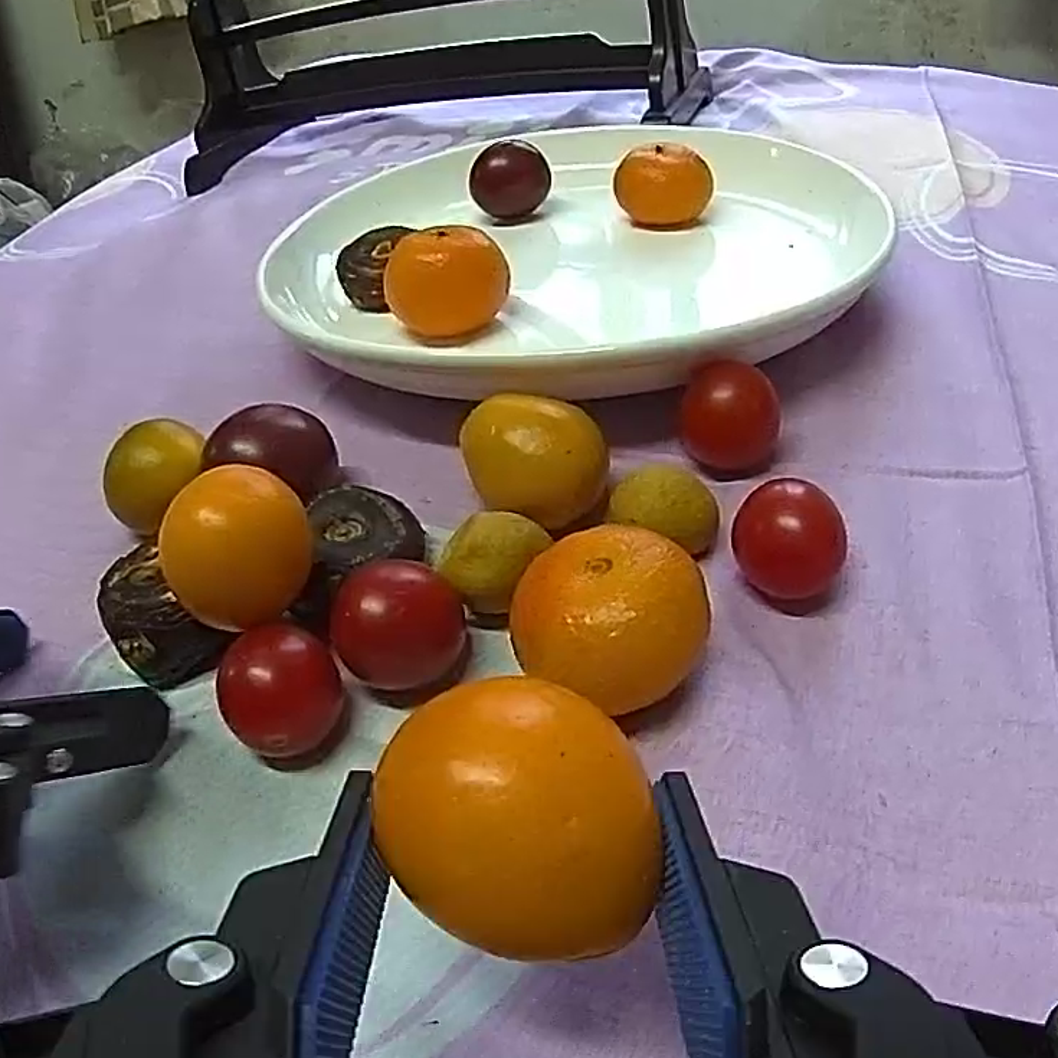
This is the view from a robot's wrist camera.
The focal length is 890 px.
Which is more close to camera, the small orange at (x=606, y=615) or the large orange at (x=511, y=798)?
The large orange

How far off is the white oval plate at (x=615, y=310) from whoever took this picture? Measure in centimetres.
About 32.8 cm

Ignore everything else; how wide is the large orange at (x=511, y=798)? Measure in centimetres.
About 3.5 cm

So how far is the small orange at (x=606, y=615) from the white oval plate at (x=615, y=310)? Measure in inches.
About 7.3 in

